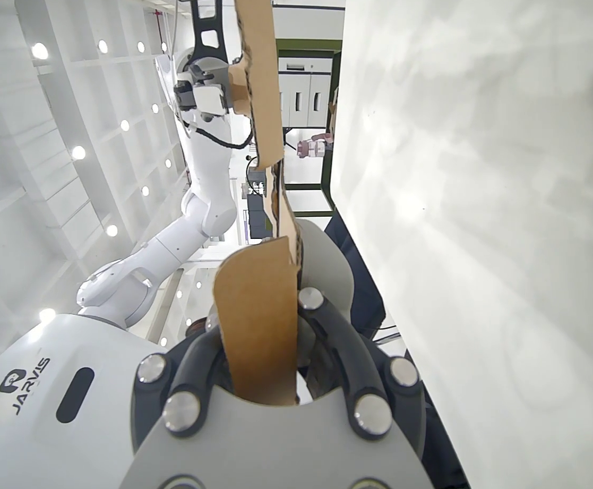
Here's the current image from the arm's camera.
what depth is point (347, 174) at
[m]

The distance from the camera to point (347, 174) is 0.55 m.

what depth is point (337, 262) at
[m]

The distance from the camera to point (337, 262) is 0.11 m.

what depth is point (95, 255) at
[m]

The distance from the camera to point (95, 255) is 4.49 m.

